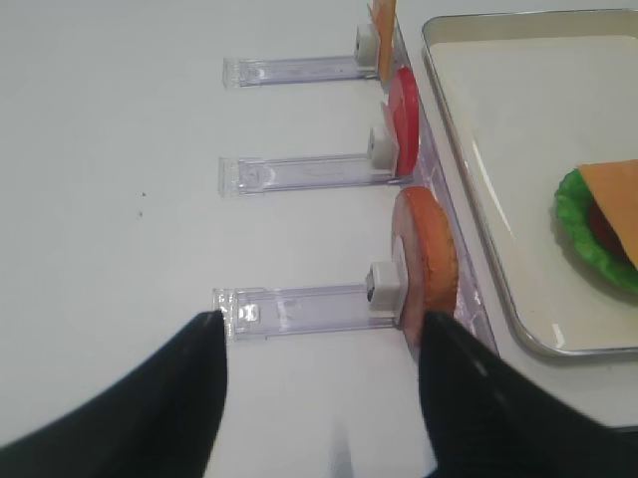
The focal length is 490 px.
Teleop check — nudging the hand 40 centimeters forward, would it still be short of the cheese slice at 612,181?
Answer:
no
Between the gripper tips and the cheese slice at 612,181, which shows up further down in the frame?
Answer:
the gripper tips
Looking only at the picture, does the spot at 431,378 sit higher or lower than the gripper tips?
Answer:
lower
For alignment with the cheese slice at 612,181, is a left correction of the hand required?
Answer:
no
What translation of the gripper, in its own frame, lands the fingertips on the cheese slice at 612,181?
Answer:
right: 20.6 centimeters, down: 3.2 centimeters, forward: 22.5 centimeters
